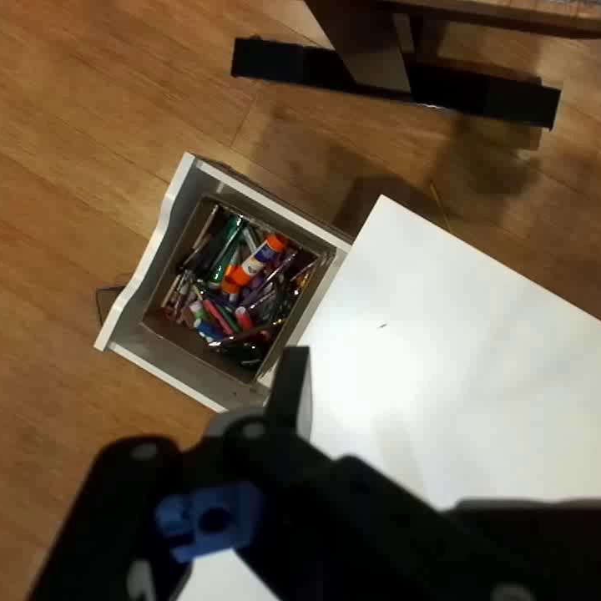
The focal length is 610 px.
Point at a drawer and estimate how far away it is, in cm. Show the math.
Pixel: (128, 336)
Edges: (171, 384), (270, 195)
Size in pixels = sqrt((270 - 171)^2 + (384 - 195)^2) = 213 px
Real size: about 32.3 cm
Distance = focal length * real size / size in pixels = 610 * 32.3 / 213 = 92.5 cm
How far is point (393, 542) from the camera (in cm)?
8.2
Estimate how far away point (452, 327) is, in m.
0.58
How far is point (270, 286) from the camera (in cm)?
93.3
